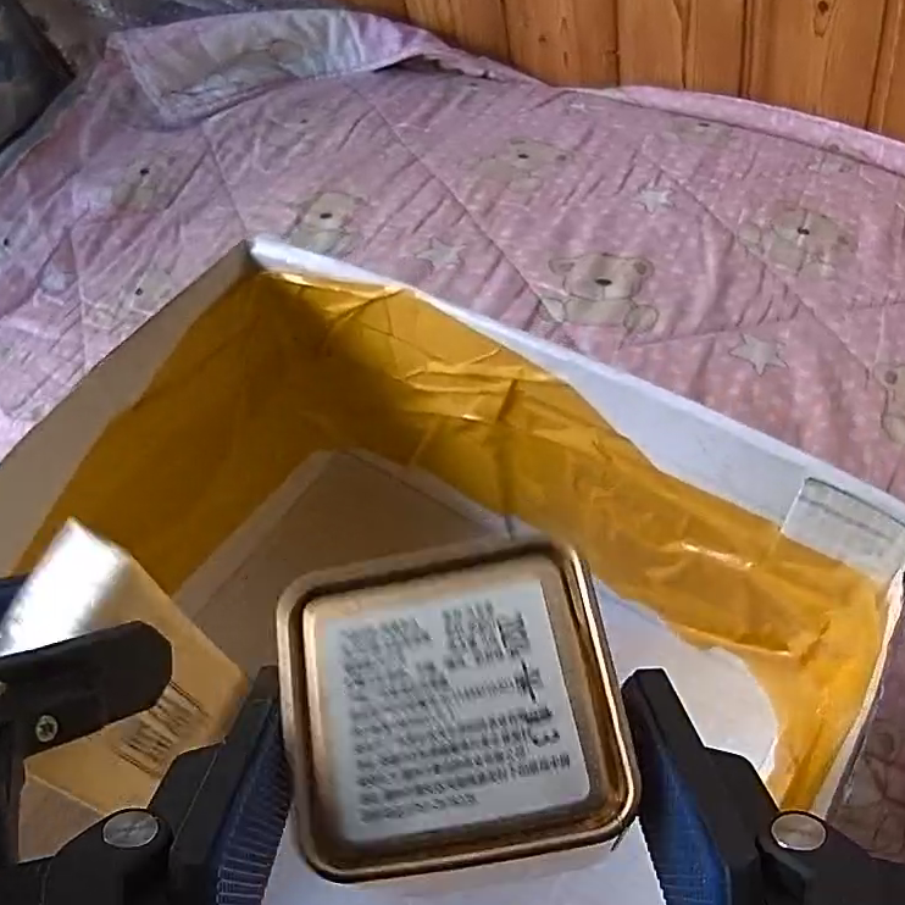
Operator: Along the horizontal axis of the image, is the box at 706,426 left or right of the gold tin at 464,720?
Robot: Right
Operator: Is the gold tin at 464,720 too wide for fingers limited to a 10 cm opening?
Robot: No
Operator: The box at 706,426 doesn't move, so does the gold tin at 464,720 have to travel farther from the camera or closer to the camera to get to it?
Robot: Farther
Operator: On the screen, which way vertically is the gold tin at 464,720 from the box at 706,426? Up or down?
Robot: Down
